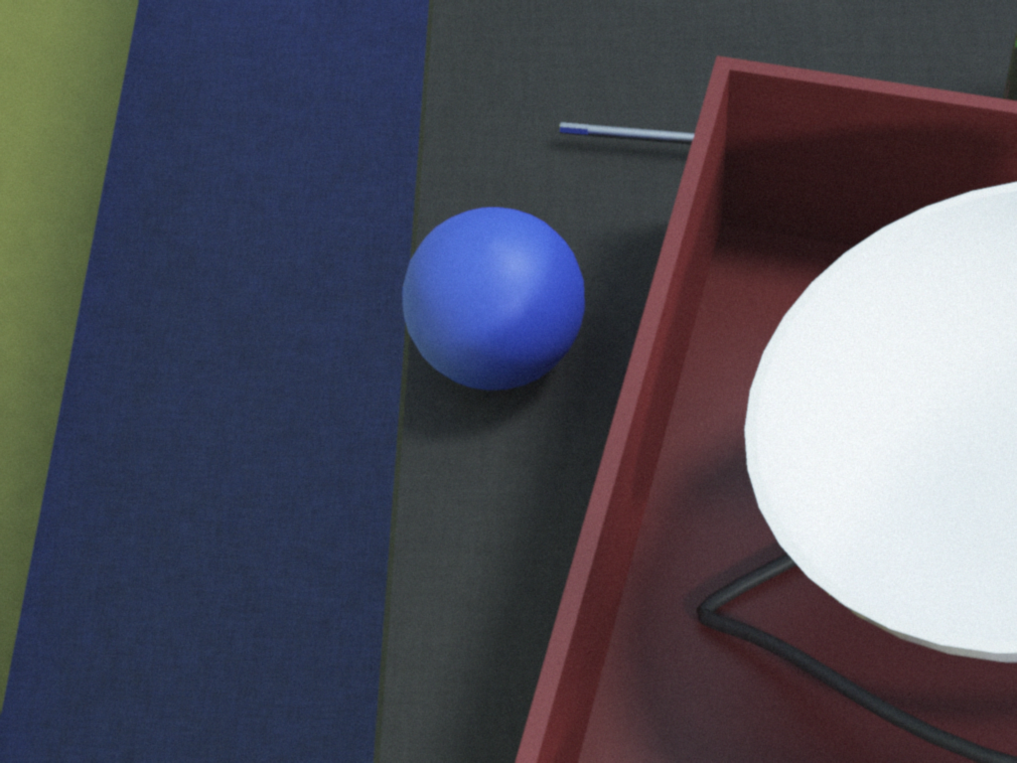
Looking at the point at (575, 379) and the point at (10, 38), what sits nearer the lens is the point at (575, 379).
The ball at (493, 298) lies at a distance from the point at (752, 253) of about 0.110 m.
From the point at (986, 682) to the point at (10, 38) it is 1.029 m.
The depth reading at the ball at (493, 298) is 0.623 m.
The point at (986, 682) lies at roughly 0.593 m from the camera.
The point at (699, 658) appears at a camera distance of 0.602 m.
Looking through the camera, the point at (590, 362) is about 0.671 m away.
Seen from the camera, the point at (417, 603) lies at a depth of 0.620 m.
